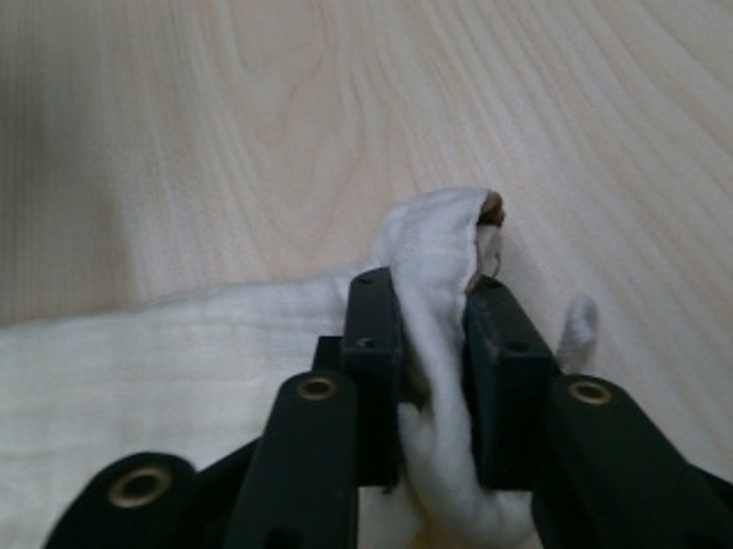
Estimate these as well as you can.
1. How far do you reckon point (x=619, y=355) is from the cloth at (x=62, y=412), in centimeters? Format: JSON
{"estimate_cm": 11.2}
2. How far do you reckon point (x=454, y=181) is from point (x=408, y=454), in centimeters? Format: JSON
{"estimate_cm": 7.9}
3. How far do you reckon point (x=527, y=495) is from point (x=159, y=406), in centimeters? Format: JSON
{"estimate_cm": 6.3}
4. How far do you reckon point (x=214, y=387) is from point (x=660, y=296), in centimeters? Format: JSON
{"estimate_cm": 10.1}
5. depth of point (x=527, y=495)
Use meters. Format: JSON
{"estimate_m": 0.076}
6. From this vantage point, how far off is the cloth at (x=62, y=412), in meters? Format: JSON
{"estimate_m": 0.086}
